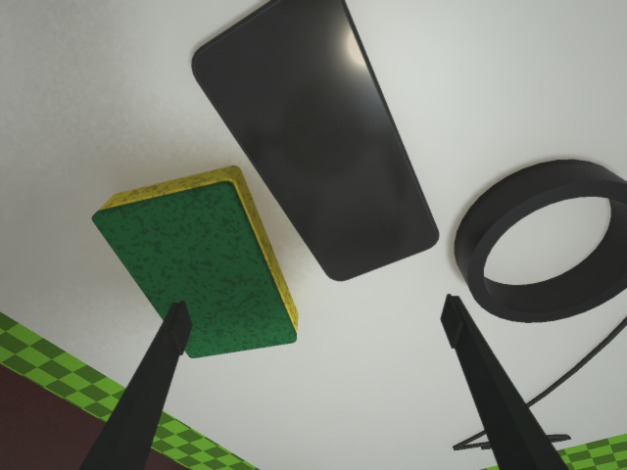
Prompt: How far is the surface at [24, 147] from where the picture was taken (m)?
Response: I'd estimate 0.181m.

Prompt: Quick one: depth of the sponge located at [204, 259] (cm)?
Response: 18.9cm from the camera.

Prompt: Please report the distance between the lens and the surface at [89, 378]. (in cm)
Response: I'd estimate 29.7cm.

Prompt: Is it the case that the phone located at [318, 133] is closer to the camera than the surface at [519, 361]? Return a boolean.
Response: true

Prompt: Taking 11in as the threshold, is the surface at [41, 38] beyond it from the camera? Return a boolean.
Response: false

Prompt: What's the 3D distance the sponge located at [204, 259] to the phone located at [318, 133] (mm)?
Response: Close to 88mm.

